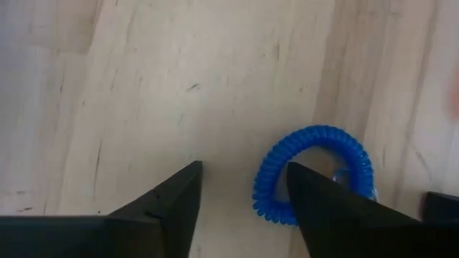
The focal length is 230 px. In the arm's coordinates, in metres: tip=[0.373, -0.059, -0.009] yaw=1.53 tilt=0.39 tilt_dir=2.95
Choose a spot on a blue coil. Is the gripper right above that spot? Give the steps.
Blue coil: at (325, 136)
Going straight down, the gripper lands at: (249, 169)
Error right in the picture ≈ 0.034 m
Error up in the picture ≈ 0.015 m
Picture right, in the arm's axes = (cos(yaw), sin(yaw)) = (cos(1.53), sin(1.53)) = (0.041, 0.999)
Picture up, in the arm's axes = (-sin(yaw), cos(yaw)) = (-0.999, 0.041)
Move = error right × picture right + error up × picture up = 0.034 × (0.041, 0.999) + 0.015 × (-0.999, 0.041) = (-0.014, 0.035) m
Target = tip + move = (0.373, -0.059) + (-0.014, 0.035) = (0.359, -0.024) m
Distance to move = √((-0.014)² + 0.035²) = 0.038 m
Lined up (within 0.02 m)? 0.038 ≥ 0.02, so no
